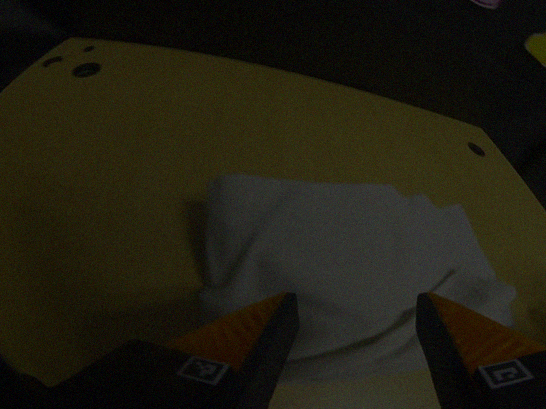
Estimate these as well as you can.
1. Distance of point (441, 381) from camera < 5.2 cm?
no
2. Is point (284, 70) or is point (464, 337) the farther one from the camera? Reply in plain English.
Probably point (284, 70).
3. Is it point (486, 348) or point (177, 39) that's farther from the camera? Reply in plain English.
Point (177, 39) is further away.
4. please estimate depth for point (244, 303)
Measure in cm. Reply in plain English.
Point (244, 303) sits about 20.9 cm away.
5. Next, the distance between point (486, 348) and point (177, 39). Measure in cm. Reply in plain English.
The distance is about 56.6 cm.
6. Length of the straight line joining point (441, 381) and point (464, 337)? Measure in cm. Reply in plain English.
About 2.1 cm.
